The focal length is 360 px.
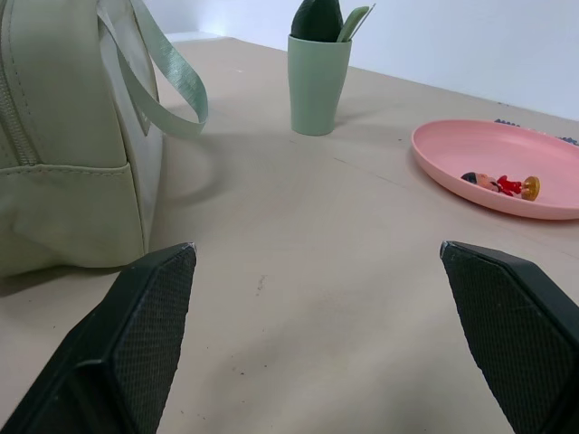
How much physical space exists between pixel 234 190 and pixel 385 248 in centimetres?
13.7

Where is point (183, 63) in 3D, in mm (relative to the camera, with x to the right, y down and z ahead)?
(-81, -121, 281)

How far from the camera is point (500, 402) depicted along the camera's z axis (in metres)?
0.075

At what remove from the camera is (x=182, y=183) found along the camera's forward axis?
315mm

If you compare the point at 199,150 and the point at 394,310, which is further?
the point at 199,150

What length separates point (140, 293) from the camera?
0.068 meters

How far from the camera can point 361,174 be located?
347 millimetres

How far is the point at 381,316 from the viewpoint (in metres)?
0.203

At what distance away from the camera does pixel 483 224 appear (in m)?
0.285

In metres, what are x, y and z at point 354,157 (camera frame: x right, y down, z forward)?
(0.072, -0.062, 0.377)

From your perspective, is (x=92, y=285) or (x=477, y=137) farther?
(x=477, y=137)

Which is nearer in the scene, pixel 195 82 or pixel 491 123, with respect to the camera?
pixel 195 82

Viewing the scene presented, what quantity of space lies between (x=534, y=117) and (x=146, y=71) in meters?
0.552

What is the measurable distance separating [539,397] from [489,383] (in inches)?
0.65

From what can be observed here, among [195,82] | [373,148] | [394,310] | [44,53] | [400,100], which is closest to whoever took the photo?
[44,53]

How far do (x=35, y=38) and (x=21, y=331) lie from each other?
143mm

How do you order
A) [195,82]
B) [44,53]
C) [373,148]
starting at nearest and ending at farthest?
[44,53], [195,82], [373,148]

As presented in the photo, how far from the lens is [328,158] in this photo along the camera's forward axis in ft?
1.225

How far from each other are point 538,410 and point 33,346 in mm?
209

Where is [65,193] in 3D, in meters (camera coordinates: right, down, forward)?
(-0.112, -0.012, 0.181)

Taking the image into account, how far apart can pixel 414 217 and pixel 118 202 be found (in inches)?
8.59

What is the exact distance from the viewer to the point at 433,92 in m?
0.612

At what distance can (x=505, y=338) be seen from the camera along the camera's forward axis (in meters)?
0.074
